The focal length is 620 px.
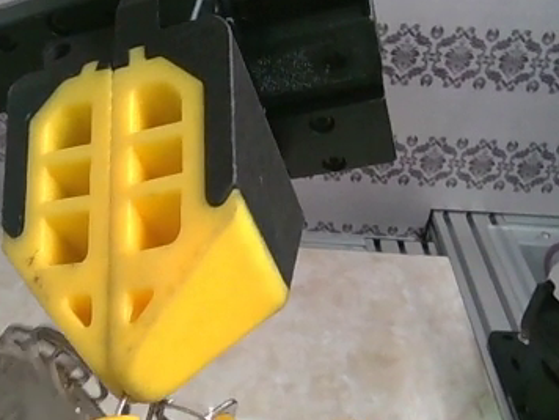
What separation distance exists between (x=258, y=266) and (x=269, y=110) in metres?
0.059

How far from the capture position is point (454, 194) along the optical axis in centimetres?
80.2

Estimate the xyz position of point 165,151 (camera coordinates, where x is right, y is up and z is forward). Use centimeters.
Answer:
(-2.2, 1.1, 11.7)

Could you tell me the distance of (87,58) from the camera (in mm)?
130

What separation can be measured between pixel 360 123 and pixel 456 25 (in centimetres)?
57.0

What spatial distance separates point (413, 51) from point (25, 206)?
2.071 feet

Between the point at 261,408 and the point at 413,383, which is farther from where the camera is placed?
the point at 413,383

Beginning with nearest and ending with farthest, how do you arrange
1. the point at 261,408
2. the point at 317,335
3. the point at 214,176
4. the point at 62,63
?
the point at 214,176
the point at 62,63
the point at 261,408
the point at 317,335

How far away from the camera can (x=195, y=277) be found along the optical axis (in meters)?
0.106

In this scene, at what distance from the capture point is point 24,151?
12.5 centimetres

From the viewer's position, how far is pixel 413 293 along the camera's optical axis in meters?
0.686

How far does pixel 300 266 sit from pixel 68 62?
0.591 m

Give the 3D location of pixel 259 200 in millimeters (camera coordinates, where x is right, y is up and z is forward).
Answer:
(-4, 2, 118)

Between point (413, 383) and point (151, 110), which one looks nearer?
point (151, 110)

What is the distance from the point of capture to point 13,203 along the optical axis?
0.398 ft

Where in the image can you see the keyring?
(29, 376)

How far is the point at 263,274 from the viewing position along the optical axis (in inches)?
4.63

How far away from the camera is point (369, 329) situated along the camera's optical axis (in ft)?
2.090
